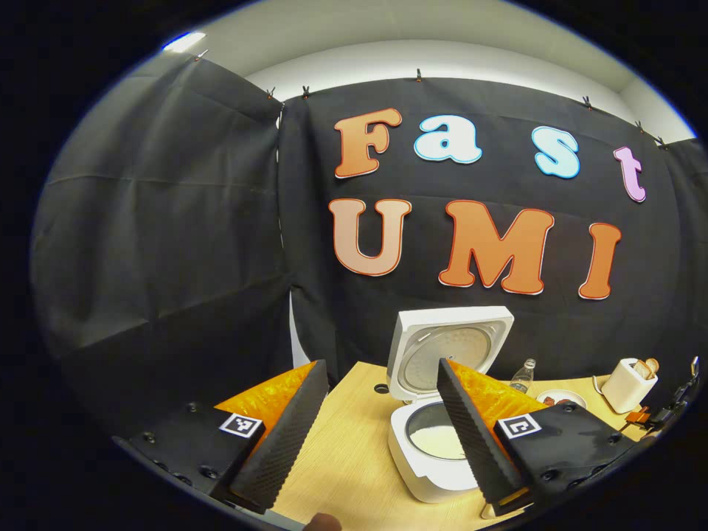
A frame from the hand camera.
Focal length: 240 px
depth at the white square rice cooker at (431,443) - 345 millimetres.
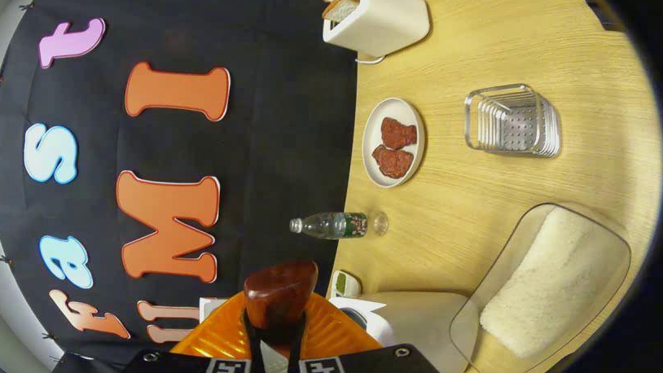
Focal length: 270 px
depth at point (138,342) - 618 millimetres.
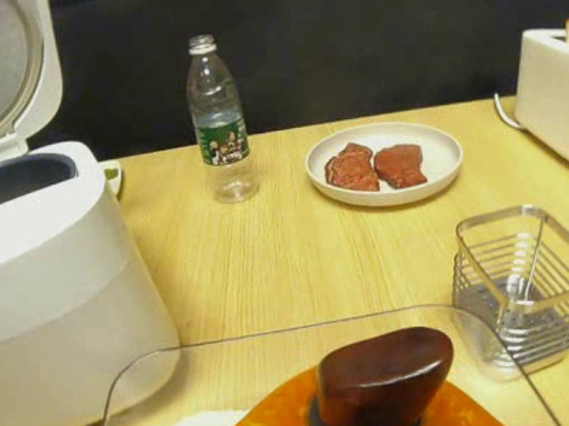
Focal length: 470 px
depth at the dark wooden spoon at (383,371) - 97 millimetres.
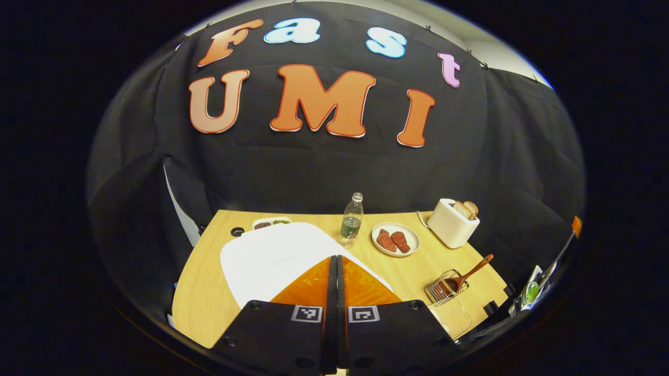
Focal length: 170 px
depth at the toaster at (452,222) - 528 millimetres.
